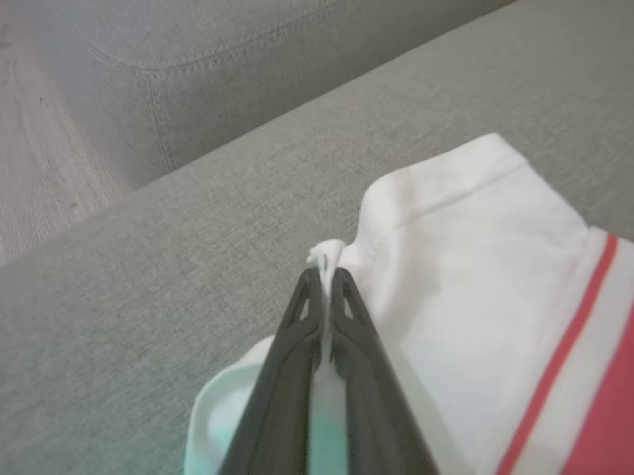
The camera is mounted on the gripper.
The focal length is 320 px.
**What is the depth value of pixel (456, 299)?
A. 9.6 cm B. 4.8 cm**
A

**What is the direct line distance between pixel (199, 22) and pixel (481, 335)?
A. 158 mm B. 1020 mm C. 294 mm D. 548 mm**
C

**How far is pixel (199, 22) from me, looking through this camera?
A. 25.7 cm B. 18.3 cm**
A

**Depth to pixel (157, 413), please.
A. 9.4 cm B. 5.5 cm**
A

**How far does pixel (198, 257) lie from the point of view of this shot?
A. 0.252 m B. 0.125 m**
B

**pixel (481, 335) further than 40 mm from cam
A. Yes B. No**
A

